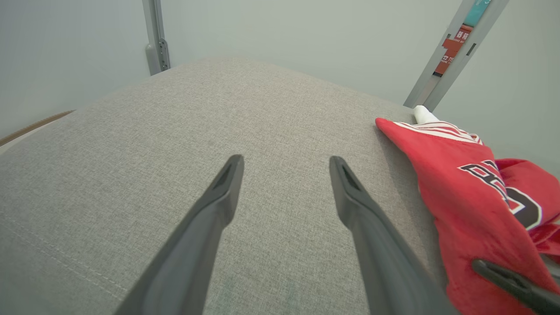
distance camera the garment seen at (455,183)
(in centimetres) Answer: 18.1 cm
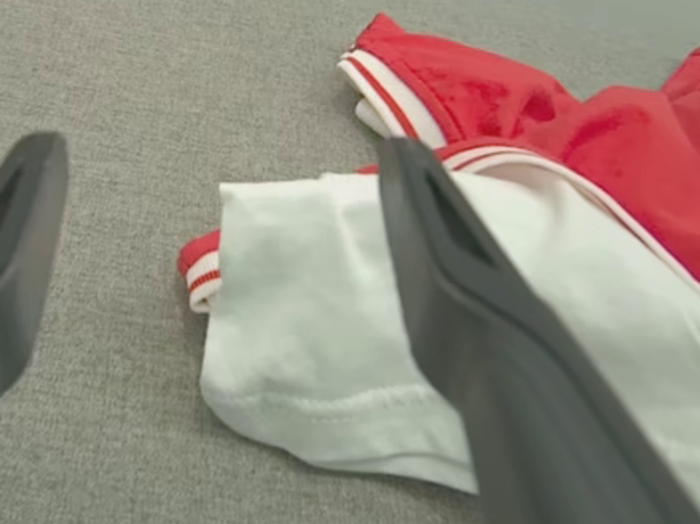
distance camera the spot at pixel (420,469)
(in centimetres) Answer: 20.8 cm
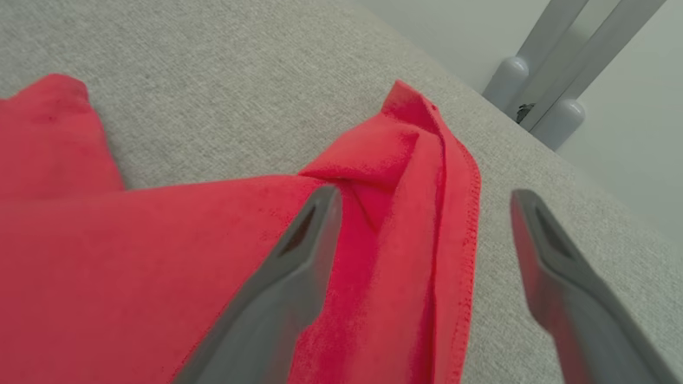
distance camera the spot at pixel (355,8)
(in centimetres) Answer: 30.3 cm
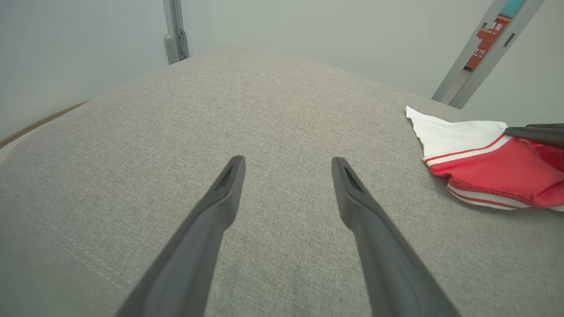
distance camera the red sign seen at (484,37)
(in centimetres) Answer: 54.3 cm
